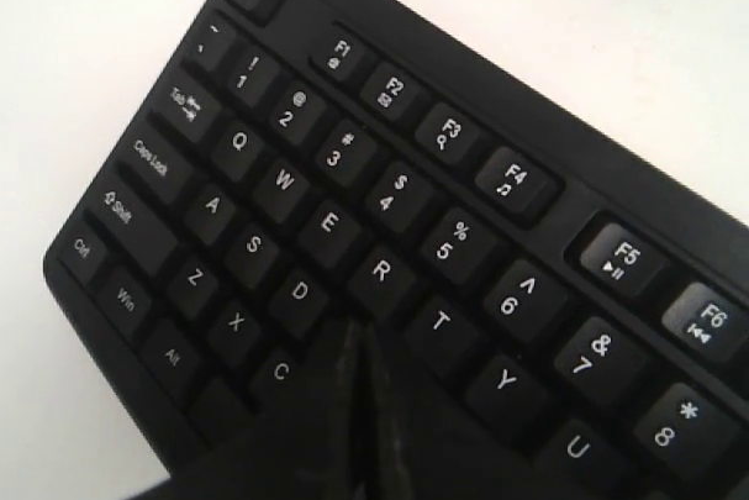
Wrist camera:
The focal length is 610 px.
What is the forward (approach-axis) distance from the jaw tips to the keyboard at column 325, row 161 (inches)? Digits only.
2.2
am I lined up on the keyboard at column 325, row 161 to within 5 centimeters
Yes
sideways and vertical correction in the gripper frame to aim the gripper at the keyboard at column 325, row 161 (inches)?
left: 0.3, up: 1.3
